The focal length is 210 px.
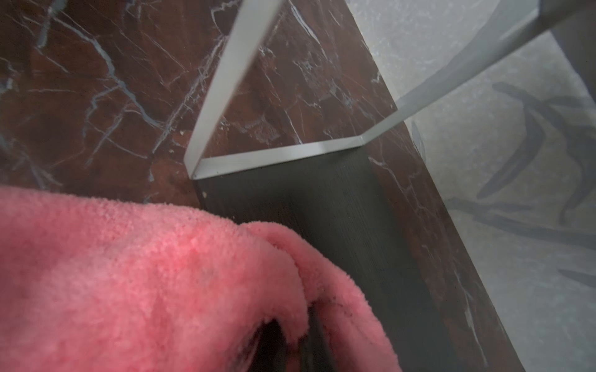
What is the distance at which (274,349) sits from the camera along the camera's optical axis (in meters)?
0.065

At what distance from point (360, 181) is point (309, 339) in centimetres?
18.8

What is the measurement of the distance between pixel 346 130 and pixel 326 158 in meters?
0.075

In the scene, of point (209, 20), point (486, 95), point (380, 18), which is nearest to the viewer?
point (209, 20)

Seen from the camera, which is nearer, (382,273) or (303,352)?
(303,352)

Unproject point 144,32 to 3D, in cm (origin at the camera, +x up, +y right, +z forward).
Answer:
(10.5, -10.7, 15.1)

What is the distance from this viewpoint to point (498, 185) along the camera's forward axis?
13.55 inches

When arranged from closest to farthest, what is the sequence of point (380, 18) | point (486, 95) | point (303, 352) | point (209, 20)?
1. point (303, 352)
2. point (209, 20)
3. point (486, 95)
4. point (380, 18)

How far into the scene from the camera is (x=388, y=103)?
0.376 m

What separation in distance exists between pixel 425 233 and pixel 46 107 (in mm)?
380

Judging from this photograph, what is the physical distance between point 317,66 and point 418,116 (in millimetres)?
251

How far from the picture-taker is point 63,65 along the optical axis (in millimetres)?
117

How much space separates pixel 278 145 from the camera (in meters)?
0.190

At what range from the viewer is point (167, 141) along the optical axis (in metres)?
0.135

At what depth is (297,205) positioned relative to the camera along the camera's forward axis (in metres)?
0.171

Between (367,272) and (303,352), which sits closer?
(303,352)

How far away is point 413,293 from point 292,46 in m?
0.300

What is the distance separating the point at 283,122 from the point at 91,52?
138 millimetres

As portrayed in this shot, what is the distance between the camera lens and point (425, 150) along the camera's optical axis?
1.337 ft

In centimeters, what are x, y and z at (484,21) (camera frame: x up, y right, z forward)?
(23.8, 29.5, 32.0)

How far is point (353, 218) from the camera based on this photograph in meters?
0.207

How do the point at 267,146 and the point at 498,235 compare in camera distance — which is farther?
the point at 498,235

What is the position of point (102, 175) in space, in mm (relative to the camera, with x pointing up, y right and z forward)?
(6, -101, 111)
